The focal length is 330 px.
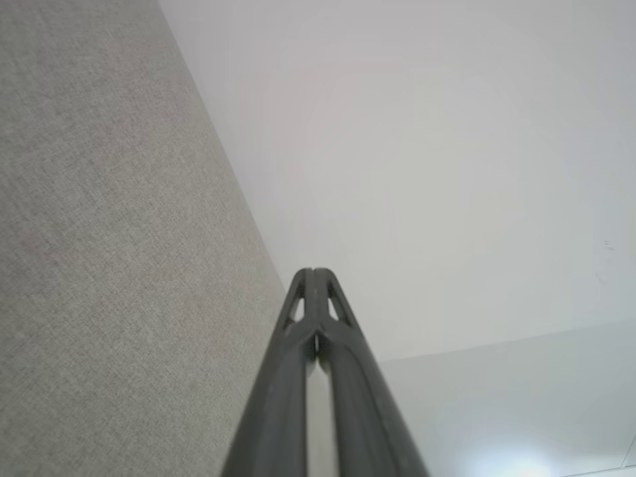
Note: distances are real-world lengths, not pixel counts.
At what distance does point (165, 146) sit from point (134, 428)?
7.65 inches

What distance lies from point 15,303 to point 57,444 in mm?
66

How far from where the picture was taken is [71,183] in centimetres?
17.0

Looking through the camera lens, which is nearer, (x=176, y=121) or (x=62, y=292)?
(x=62, y=292)

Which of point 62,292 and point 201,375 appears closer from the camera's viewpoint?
point 62,292

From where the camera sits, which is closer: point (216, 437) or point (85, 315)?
point (85, 315)

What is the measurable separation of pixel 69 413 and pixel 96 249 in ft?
0.265

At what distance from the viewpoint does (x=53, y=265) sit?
0.154m

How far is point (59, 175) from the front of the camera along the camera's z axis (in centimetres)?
16.5

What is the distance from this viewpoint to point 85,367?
6.22 inches

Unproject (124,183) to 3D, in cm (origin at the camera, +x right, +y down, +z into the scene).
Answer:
(-12.3, -3.5, 20.4)

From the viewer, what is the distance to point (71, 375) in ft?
0.497

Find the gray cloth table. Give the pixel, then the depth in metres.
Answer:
(59, 232), 0.159 metres

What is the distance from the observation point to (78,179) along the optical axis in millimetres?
174

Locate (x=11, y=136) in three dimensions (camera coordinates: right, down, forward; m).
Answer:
(-0.146, -0.049, 0.146)

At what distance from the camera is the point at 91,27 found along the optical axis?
0.211 m

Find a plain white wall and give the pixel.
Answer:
(456, 166)

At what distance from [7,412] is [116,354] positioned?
0.169ft

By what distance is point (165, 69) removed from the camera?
0.290 metres
